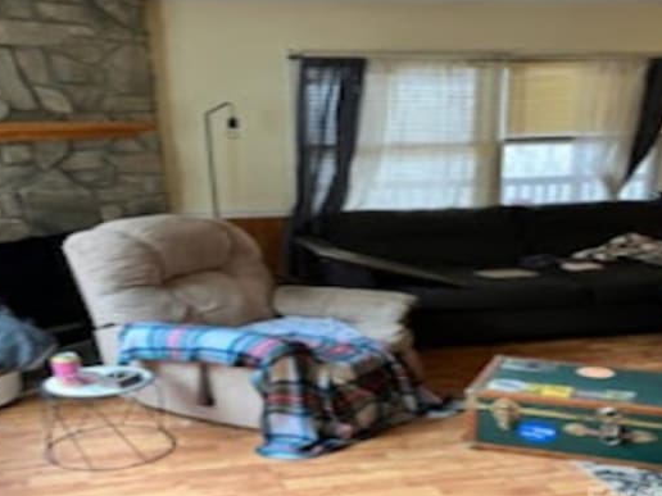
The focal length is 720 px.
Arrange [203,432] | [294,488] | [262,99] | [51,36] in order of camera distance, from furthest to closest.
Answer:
1. [262,99]
2. [51,36]
3. [203,432]
4. [294,488]

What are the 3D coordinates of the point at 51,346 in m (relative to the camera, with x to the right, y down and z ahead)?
(-1.35, 0.48, 3.46)

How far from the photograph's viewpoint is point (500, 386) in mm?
2814

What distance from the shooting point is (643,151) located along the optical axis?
521 centimetres

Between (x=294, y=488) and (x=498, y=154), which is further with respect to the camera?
(x=498, y=154)

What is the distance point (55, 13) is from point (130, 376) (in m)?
2.23

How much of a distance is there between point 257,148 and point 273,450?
94.3 inches

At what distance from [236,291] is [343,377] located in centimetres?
91

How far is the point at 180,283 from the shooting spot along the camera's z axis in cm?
346

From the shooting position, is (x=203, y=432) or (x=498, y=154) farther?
(x=498, y=154)

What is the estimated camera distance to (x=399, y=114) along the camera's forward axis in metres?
4.85

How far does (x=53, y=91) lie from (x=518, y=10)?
3054 millimetres

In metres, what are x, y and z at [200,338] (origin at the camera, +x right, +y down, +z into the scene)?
(-0.53, 0.37, 2.92)

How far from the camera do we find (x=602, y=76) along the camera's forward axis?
5.12 meters

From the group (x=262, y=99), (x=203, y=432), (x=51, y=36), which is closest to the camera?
(x=203, y=432)

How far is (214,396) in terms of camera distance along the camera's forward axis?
3042mm

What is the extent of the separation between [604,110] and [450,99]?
3.73 feet

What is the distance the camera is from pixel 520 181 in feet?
17.1

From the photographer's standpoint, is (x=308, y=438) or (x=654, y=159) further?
(x=654, y=159)

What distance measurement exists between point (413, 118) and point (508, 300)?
1476 millimetres

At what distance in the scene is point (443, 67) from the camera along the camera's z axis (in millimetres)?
4863

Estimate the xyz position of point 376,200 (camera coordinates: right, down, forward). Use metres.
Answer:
(0.31, -0.32, 4.93)

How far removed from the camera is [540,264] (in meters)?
4.55
